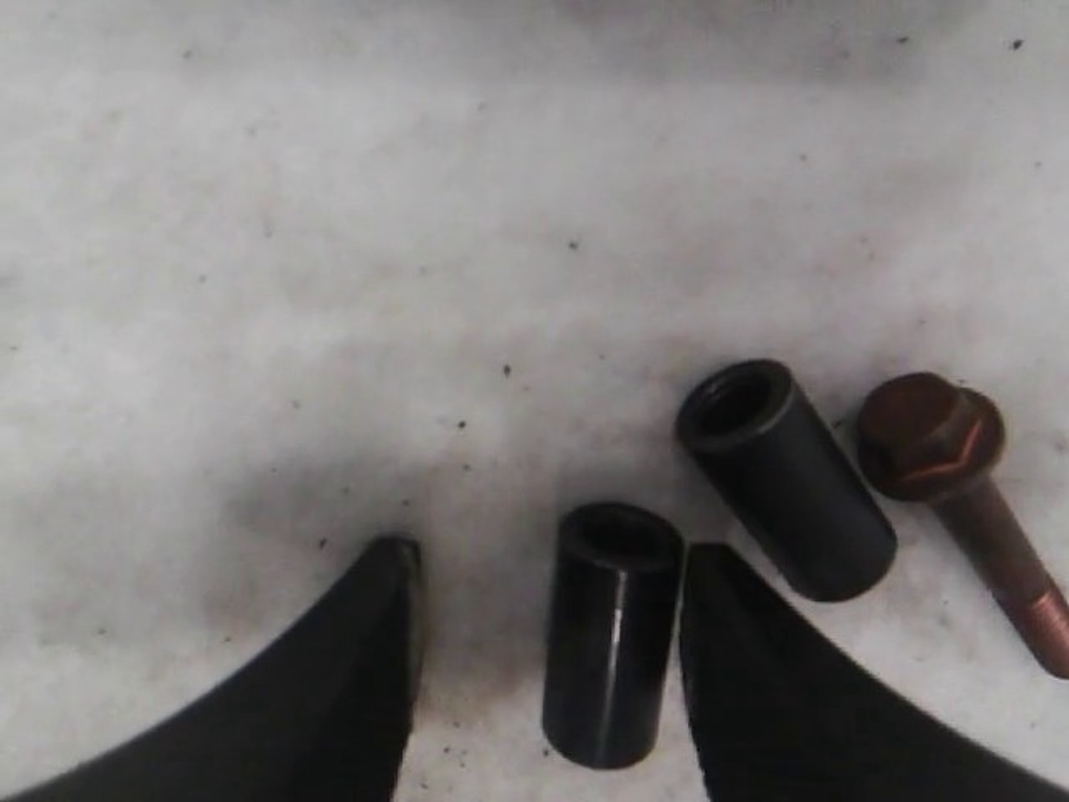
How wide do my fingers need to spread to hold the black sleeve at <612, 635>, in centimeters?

1.6 cm

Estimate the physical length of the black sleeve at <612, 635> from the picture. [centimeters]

3.5 cm

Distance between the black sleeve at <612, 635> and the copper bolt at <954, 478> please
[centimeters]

5.2 cm

